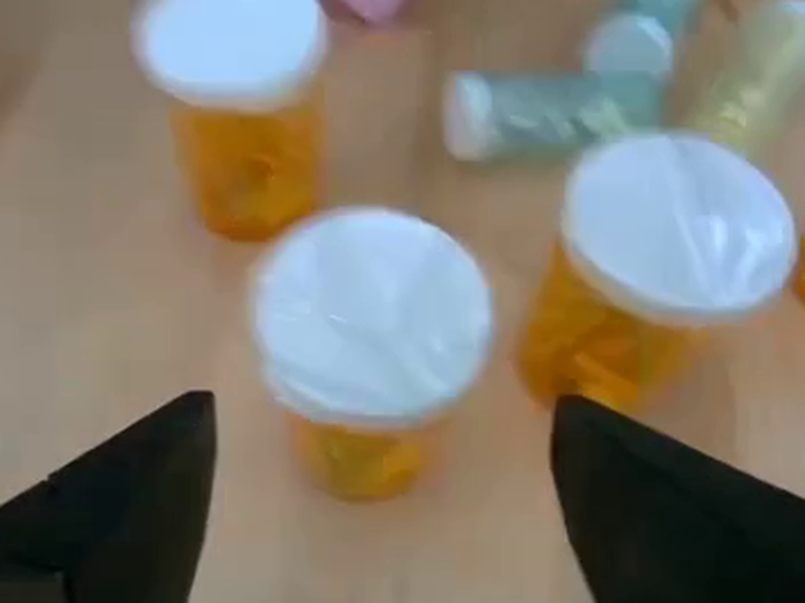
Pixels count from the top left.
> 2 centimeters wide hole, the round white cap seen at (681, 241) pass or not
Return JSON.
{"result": false}
